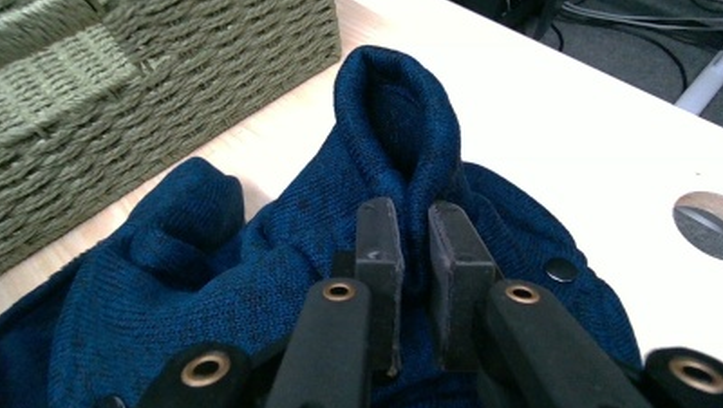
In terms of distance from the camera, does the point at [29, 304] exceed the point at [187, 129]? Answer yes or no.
no
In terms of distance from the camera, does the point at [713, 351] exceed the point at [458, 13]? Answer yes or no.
no
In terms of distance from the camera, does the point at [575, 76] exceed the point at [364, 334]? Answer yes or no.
yes
